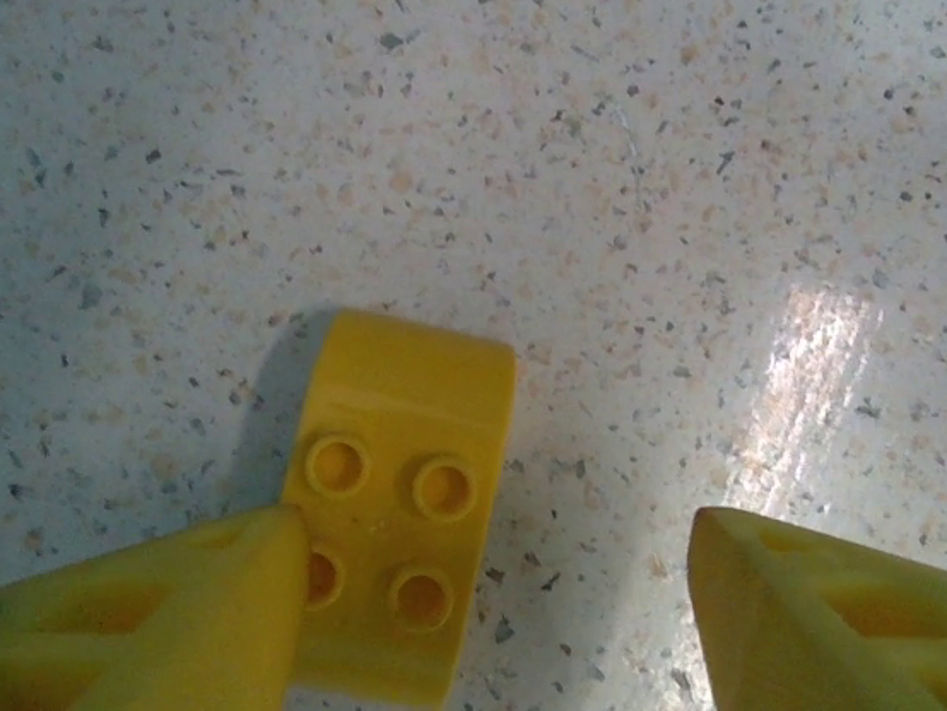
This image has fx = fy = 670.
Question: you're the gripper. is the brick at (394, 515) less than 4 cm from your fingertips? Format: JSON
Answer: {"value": true}

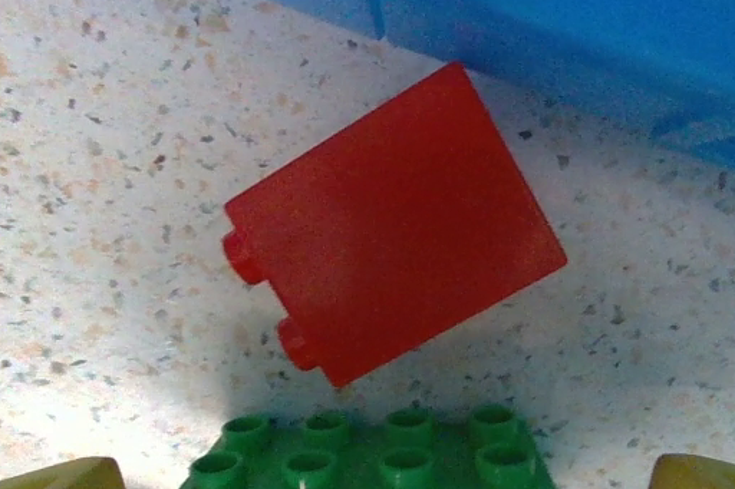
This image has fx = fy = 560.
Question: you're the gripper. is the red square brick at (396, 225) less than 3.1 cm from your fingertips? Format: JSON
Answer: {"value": false}

